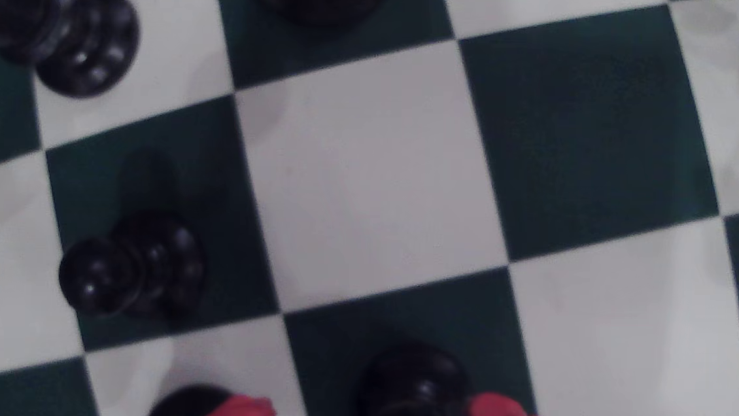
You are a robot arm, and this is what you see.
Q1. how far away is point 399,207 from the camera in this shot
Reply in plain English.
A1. 12.9 cm or so.

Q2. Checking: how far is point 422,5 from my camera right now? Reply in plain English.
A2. 12.9 cm, roughly.

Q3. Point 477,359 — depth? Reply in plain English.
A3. 12.7 cm, roughly.

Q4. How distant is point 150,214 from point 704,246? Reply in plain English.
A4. I get 9.1 cm.

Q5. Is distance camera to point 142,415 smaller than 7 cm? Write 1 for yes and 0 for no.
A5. 0

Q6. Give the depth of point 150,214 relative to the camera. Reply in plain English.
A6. Close to 12.8 cm.

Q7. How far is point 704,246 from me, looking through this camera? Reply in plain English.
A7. Its depth is about 12.4 cm.

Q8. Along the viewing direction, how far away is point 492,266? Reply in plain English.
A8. 12.7 cm from the camera.

